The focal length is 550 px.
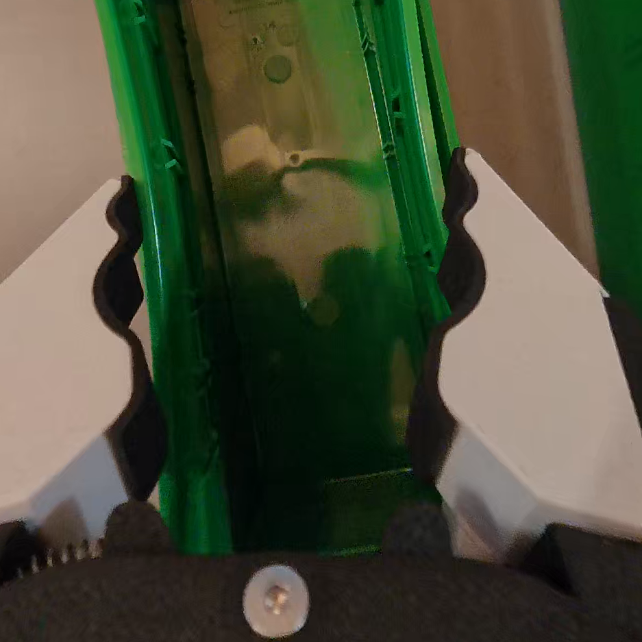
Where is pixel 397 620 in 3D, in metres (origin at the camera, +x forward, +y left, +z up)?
(0.055, -0.006, -0.025)

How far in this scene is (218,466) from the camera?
18.7 centimetres

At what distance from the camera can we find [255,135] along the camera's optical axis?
23.0cm

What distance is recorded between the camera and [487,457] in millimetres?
72

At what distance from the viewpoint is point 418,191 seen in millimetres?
164

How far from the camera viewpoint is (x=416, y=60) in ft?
0.450

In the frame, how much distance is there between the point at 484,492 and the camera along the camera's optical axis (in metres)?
0.072

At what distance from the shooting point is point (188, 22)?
22.3 centimetres

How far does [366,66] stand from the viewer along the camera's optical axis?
224 millimetres

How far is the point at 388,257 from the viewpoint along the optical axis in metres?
0.236
